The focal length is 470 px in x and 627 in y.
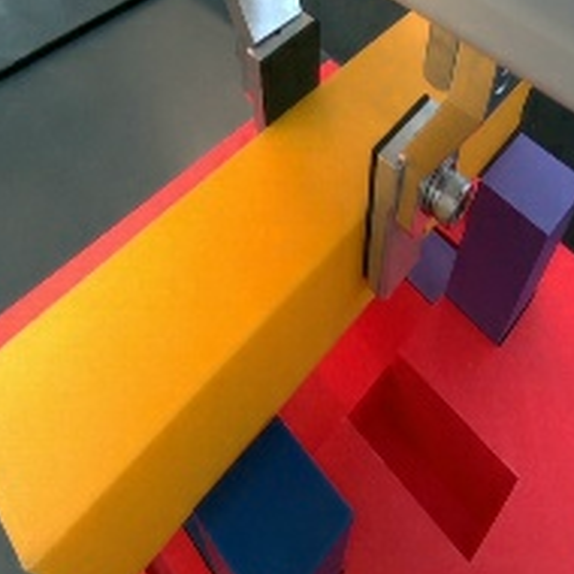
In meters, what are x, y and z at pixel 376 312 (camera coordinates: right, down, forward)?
(0.043, 0.009, 0.227)

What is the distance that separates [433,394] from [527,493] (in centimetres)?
4.6

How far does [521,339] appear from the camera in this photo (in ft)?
0.676

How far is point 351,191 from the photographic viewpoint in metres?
0.124

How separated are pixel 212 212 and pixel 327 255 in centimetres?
2.9

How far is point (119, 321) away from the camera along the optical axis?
10.3 cm

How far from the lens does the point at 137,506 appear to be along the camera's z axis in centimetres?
9.6

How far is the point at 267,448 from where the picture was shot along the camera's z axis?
0.126 metres

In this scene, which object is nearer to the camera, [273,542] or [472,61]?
[472,61]

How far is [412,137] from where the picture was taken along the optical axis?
10.7cm

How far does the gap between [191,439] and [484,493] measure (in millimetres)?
153

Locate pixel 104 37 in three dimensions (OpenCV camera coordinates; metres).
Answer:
(-0.155, -0.159, 0.414)

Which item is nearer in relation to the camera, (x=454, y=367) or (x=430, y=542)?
(x=430, y=542)

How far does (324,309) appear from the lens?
0.125 m

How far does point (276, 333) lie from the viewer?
0.364ft

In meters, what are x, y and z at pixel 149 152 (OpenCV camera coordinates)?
(-0.098, -0.072, 0.347)

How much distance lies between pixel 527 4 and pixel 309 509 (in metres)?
0.095

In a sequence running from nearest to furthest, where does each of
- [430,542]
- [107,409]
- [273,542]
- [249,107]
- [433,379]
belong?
[107,409] < [273,542] < [430,542] < [433,379] < [249,107]

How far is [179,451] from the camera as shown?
9.9 cm

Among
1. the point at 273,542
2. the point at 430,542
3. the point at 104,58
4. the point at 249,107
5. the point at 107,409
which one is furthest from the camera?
the point at 104,58

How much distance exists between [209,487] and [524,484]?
0.127 metres

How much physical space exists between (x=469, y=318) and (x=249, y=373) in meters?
0.138

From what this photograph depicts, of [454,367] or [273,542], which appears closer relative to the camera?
[273,542]
